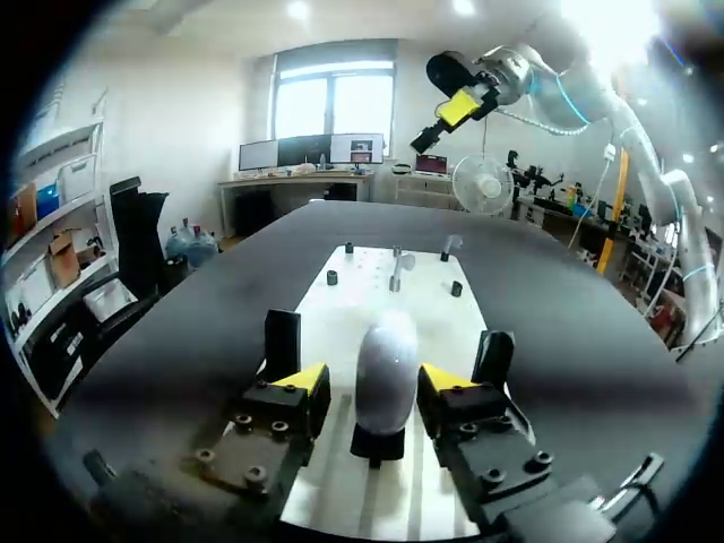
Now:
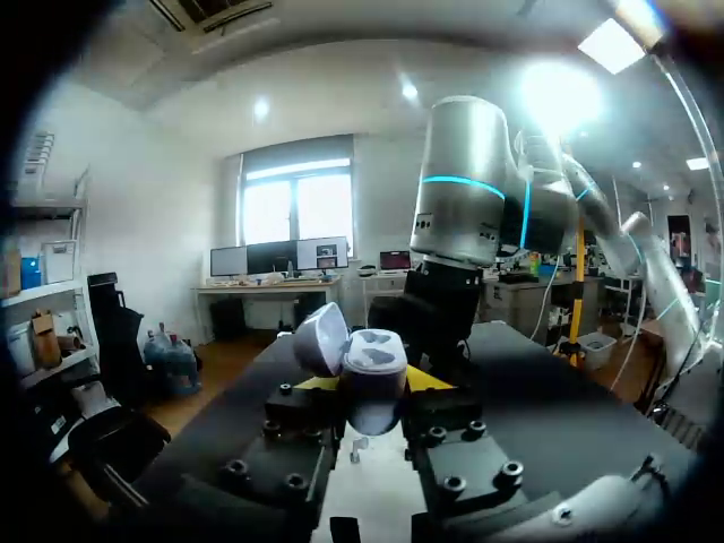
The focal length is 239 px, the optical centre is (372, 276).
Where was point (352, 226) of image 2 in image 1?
[390, 126]
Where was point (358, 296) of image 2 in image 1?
[389, 192]
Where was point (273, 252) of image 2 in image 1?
[305, 146]
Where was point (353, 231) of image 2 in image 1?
[391, 130]
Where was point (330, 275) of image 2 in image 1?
[363, 169]
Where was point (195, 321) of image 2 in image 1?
[220, 214]
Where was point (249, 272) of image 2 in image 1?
[279, 164]
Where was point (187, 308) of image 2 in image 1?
[212, 201]
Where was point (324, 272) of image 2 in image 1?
[357, 166]
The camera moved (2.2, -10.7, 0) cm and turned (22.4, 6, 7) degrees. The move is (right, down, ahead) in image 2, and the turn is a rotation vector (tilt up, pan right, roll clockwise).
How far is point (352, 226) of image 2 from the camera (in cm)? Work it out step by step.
In image 1: (390, 126)
Lens distortion: too large to triangulate
Depth by eye ≈ 286.4 cm
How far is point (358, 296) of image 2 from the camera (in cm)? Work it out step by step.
In image 1: (389, 192)
Lens distortion: small
Without the rotation = (389, 192) rotated by (-22.4, -6, -7) degrees = (359, 289)
Parallax in y = 289 - 296 = -7 px, too small to triangulate
Depth by eye ≈ 273.2 cm
